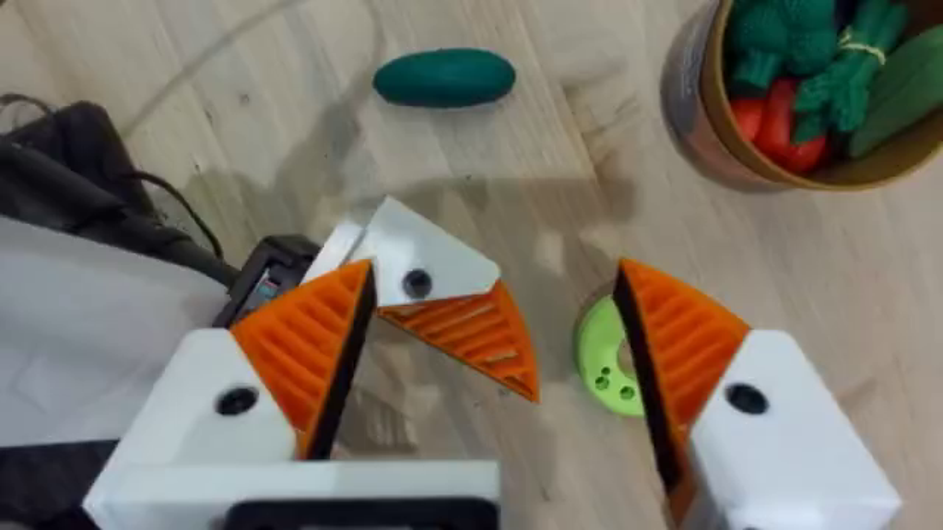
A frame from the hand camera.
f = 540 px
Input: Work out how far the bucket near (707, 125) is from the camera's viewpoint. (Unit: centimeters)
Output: 29.9
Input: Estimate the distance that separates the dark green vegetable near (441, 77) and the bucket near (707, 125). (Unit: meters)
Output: 0.159
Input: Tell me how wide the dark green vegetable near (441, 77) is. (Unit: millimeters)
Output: 35
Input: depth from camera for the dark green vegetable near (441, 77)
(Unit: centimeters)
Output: 33.2
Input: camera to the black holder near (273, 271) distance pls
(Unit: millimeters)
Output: 187
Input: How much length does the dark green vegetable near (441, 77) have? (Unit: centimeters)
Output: 9.0
